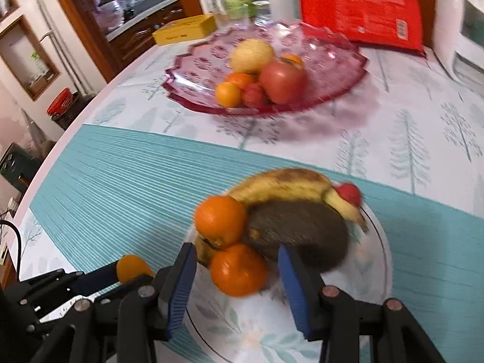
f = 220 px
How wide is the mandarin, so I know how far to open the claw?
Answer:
4.5 cm
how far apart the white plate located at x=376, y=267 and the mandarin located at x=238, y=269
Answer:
12.5 cm
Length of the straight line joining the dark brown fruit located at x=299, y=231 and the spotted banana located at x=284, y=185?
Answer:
5.3 cm
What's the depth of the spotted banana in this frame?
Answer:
18.9 cm
